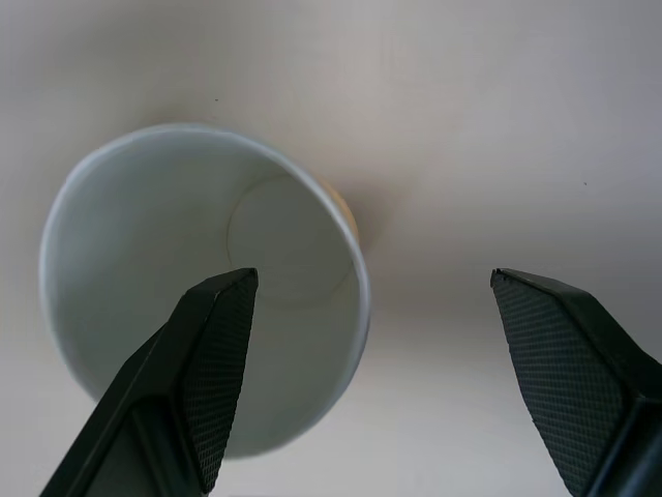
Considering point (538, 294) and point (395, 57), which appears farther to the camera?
point (395, 57)

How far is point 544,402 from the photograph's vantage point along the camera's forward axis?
7.9cm

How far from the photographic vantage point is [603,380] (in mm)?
63

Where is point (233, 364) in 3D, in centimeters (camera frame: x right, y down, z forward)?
(-2.0, 2.3, 8.1)

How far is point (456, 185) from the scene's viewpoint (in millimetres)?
175

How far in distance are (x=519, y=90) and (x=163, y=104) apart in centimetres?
15.4

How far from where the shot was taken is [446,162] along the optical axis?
0.569 ft

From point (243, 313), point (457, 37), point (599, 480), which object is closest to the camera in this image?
point (599, 480)

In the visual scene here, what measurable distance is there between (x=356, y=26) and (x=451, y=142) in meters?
0.062

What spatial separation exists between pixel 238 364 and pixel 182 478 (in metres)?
0.025

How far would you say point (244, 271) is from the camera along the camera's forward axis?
0.314 feet

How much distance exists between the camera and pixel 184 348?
0.207 feet

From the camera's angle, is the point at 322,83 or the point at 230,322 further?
the point at 322,83

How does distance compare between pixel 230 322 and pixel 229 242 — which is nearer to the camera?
pixel 230 322

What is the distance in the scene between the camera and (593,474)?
0.065 m

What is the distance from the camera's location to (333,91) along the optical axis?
0.570 feet

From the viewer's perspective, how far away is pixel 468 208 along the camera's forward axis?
0.176 m

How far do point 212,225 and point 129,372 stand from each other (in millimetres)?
112

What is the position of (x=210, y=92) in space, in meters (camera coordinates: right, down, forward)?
(-0.053, -0.070, 0.179)

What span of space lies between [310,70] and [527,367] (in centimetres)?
14.2

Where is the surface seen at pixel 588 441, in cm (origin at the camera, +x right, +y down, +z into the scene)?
(4.2, 3.2, 6.6)

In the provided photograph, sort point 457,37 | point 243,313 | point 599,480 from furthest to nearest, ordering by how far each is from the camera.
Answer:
point 457,37 > point 243,313 > point 599,480
